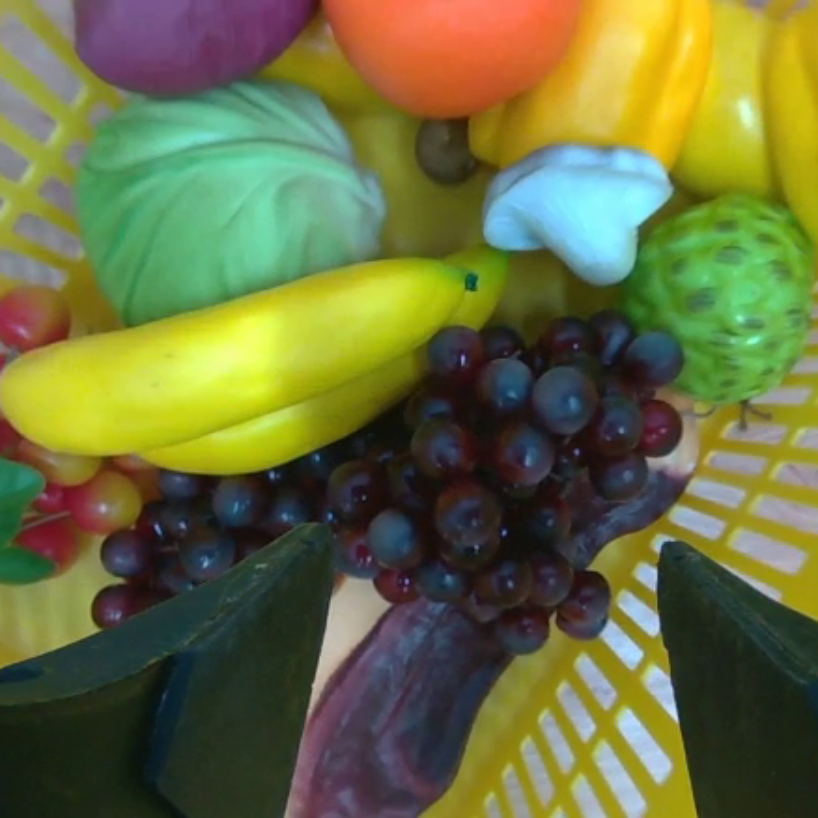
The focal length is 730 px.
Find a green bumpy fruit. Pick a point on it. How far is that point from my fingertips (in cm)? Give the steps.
Where the fingertips would meet: pixel (491, 546), depth ≈ 14.9 cm
Green bumpy fruit: pixel (721, 279), depth ≈ 24.9 cm
Forward = object depth - fingertip depth = 24.9 - 14.9 = 10.0 cm
Right of the fingertips ≈ 7.8 cm
Down from the fingertips ≈ -7.9 cm
Straight-line distance = sqrt(forward^2 + right^2 + down^2) = sqrt(10.0^2 + 7.8^2 + (-7.9)^2) = 14.9 cm
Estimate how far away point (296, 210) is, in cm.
22.3
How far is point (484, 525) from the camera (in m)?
0.22
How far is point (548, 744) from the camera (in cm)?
29.1
